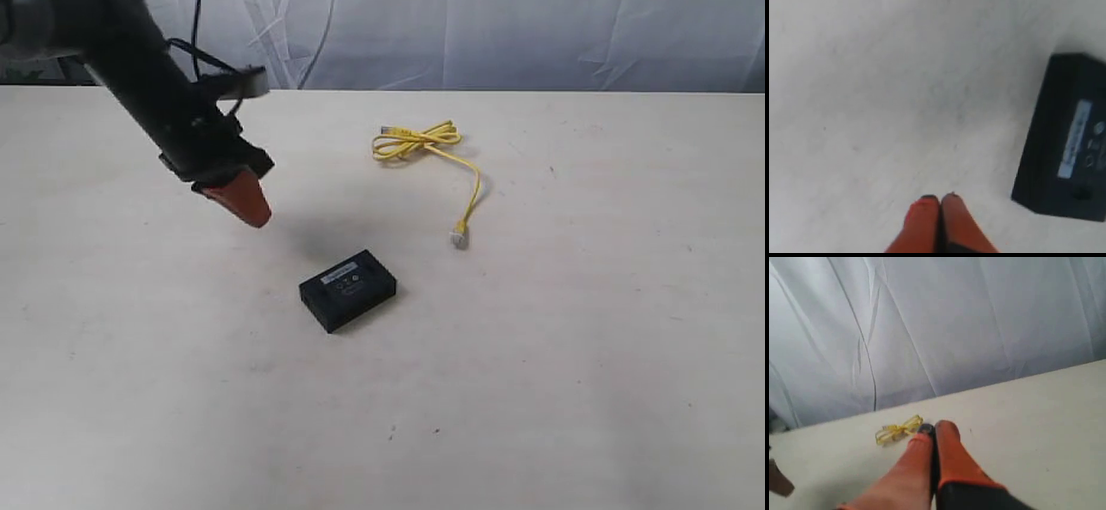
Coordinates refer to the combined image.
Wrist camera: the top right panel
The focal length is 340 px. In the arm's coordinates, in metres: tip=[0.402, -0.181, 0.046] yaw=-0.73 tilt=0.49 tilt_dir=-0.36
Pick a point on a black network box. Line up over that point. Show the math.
Black network box: pixel (1050, 157)
Going straight down, the gripper lands at: (890, 174)
Error right in the image ~ 0.080 m
Error up in the image ~ 0.005 m
Image right, in the arm's axes = (cos(yaw), sin(yaw)) = (cos(-0.73), sin(-0.73)) = (0.745, -0.667)
Image up, in the arm's axes = (-sin(yaw), cos(yaw)) = (0.667, 0.745)
Move = error right * image right + error up * image up = 0.080 * (0.745, -0.667) + 0.005 * (0.667, 0.745) = (0.063, -0.050) m
Target = tip + move = (0.402, -0.181) + (0.063, -0.050) = (0.465, -0.231) m
Length of the move = sqrt(0.063**2 + (-0.050)**2) = 0.080 m
Lined up before moving (within 0.02 m)? 0.080 >= 0.02, so no
